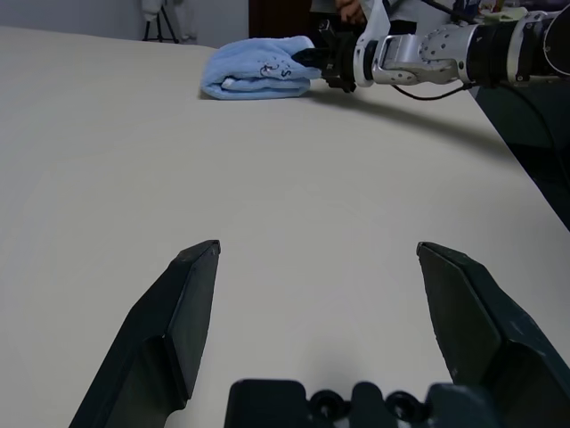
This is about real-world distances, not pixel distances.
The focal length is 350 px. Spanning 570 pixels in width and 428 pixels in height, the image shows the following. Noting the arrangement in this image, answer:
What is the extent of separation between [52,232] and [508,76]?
0.435 metres

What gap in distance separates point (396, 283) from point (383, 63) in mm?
317

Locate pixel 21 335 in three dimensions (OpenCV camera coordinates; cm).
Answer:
(-14.0, 6.3, 18.5)

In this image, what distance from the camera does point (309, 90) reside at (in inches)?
21.25

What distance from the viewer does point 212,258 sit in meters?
0.115

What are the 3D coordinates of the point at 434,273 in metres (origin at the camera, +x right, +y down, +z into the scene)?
(0.045, 0.017, 0.106)

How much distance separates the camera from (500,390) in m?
0.075

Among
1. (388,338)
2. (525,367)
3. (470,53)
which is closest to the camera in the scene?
(525,367)

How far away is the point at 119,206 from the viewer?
0.279m

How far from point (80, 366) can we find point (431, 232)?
0.249 m

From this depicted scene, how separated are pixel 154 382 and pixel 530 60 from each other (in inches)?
16.26

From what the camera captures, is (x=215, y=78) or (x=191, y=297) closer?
(x=191, y=297)

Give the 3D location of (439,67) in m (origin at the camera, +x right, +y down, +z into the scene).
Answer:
(0.176, -0.170, 0.399)

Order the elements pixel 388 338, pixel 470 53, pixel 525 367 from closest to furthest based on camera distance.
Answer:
pixel 525 367 < pixel 388 338 < pixel 470 53

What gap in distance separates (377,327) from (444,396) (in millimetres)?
152

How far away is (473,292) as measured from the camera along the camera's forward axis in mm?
85

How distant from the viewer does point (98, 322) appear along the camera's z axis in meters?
0.194

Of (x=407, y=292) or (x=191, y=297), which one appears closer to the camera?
(x=191, y=297)

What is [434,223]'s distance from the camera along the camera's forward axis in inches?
11.35

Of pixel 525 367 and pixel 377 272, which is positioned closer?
pixel 525 367

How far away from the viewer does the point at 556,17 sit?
314 mm

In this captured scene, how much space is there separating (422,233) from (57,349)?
0.251 meters

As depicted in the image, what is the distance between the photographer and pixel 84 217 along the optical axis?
0.267m
